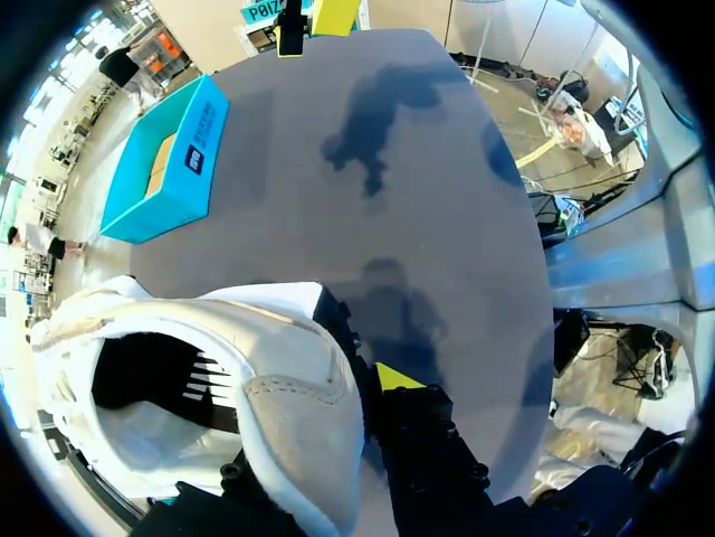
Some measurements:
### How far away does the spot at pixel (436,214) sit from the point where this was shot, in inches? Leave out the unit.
14.4

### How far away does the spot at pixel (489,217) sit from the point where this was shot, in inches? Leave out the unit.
14.0

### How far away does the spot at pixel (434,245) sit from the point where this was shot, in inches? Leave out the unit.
14.2

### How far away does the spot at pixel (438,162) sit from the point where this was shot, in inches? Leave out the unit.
14.9

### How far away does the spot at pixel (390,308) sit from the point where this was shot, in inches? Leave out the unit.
13.9

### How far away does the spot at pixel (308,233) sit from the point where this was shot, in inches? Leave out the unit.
15.1

